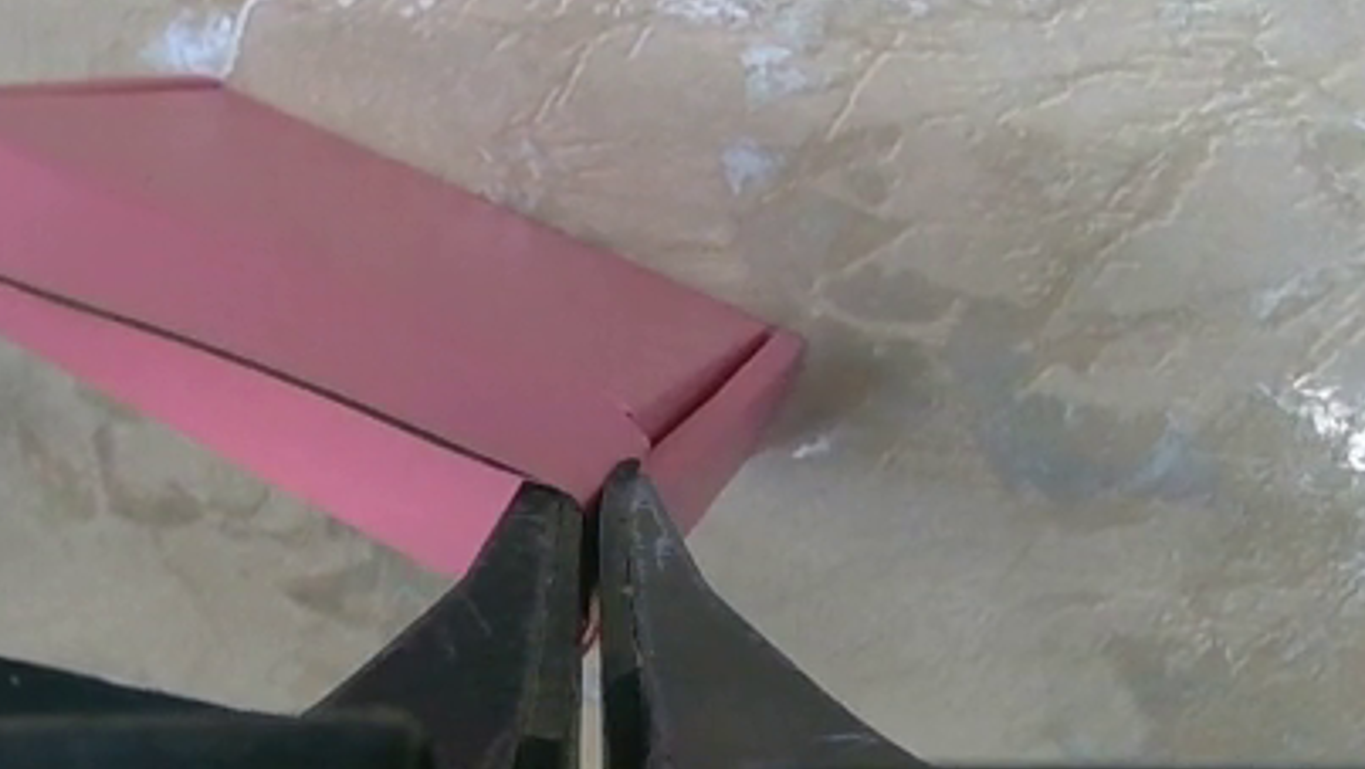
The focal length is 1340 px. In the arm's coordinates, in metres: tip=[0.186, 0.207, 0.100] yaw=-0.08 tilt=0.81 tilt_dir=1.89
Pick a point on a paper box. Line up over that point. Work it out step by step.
Paper box: pixel (276, 306)
Spot straight below the gripper: (694, 435)
Gap right in the image ≈ -0.047 m
Gap up in the image ≈ 0.019 m
Image right, in the arm's axes = (cos(yaw), sin(yaw)) = (cos(-0.08), sin(-0.08)) = (0.997, -0.080)
Image up, in the arm's axes = (-sin(yaw), cos(yaw)) = (0.080, 0.997)
Move = gap right × image right + gap up × image up = -0.047 × (0.997, -0.080) + 0.019 × (0.080, 0.997) = (-0.045, 0.023) m
Goal = tip + move = (0.186, 0.207) + (-0.045, 0.023) = (0.141, 0.230) m
Distance to move = √((-0.045)² + 0.023²) = 0.051 m
Lined up already (within 0.02 m)? 0.051 ≥ 0.02, so no
